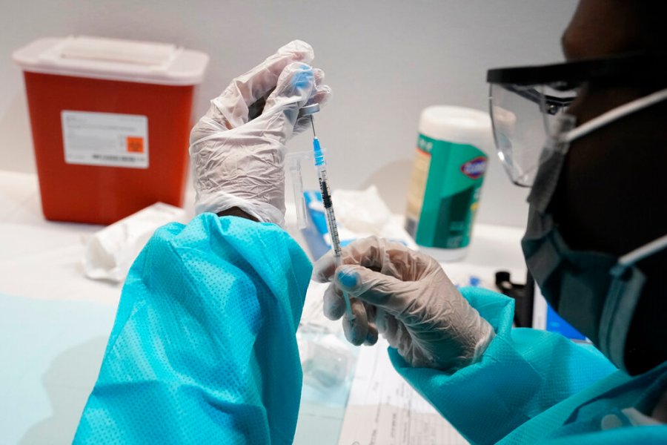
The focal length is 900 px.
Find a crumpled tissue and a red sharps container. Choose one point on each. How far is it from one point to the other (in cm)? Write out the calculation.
Crumpled tissue: at (125, 241), depth ≈ 105.5 cm
Red sharps container: at (110, 124), depth ≈ 109.1 cm
Difference across the image ≈ 14.4 cm
Depth difference = 109.1 - 105.5 = 3.6 cm
Total distance = sqrt(difference across the image^2 + depth difference^2) = sqrt(14.4^2 + 3.6^2) = 14.8 cm
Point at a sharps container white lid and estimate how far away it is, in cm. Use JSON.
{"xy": [114, 59], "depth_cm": 108.3}
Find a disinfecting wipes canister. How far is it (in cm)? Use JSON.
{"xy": [447, 179], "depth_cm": 113.4}
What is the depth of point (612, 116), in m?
0.671
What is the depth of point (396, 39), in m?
1.158
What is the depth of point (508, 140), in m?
0.762
